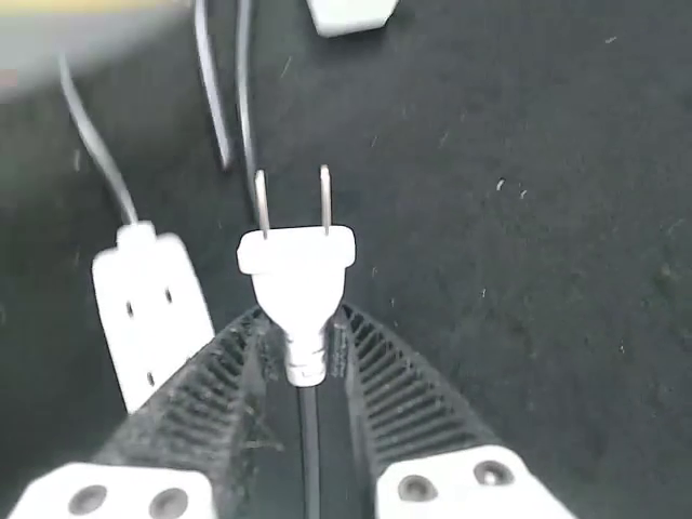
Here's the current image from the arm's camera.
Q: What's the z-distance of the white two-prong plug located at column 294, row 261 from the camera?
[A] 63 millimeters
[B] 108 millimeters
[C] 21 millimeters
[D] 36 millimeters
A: [B]
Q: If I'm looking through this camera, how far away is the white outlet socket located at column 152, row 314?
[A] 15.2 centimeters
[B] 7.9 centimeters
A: [A]
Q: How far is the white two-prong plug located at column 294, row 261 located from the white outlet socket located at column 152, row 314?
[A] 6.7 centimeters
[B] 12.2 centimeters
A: [A]
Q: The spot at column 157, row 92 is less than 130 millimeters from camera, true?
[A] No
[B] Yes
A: [A]
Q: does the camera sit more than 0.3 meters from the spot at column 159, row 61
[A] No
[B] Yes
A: [A]
